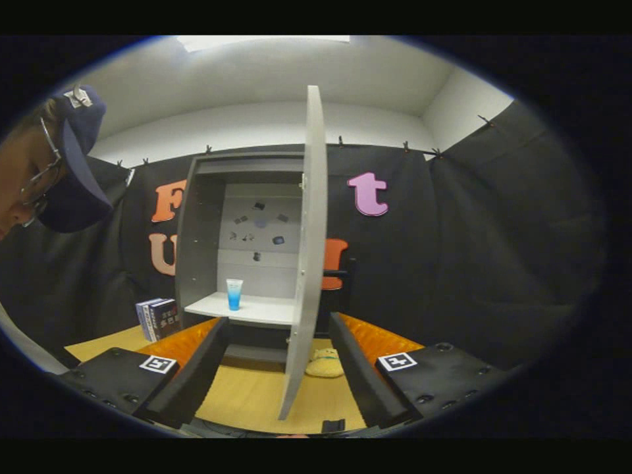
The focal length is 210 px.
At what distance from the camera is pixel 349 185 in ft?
3.522

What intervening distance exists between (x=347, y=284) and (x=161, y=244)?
3.385 ft

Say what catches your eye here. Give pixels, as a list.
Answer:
- white shelf (250, 307)
- person (45, 177)
- wooden table (250, 395)
- cabinet door (309, 263)

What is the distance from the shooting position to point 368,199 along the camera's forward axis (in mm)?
1063

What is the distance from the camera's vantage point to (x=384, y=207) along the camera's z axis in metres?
1.059

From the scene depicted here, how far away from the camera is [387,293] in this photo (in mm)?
1016

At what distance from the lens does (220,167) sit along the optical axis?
0.639 m

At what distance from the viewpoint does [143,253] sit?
937 millimetres

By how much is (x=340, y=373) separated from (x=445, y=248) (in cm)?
87.4

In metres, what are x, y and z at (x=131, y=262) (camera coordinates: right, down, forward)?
(-1.069, 0.171, 0.888)

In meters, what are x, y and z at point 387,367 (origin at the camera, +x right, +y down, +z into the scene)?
(0.036, 0.066, 0.074)

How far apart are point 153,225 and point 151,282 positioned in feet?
1.288

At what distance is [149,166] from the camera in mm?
975

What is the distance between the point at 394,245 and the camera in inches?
40.90

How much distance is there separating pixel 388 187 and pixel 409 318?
0.811 metres
